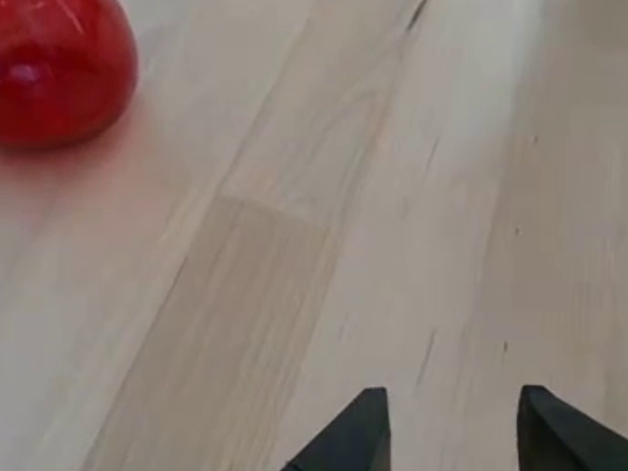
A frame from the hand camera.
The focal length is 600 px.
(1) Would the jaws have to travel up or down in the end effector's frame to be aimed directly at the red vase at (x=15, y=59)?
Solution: The gripper should go up.
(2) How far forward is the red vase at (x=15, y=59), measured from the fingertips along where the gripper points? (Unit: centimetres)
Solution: Looks like 9.7 cm.
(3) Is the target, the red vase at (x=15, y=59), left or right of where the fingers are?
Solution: Left for the red vase at (x=15, y=59).
